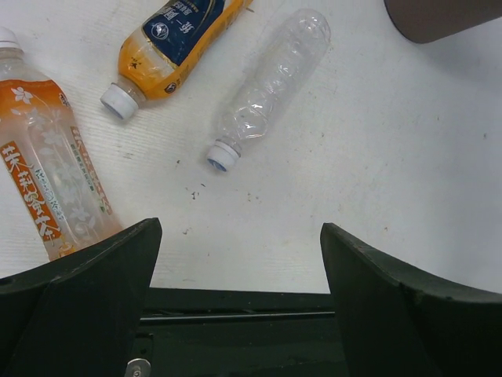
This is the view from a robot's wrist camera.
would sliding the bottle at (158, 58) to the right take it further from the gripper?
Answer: No.
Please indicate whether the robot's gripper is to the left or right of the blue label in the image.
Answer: Right.
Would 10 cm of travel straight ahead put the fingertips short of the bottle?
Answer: Yes.
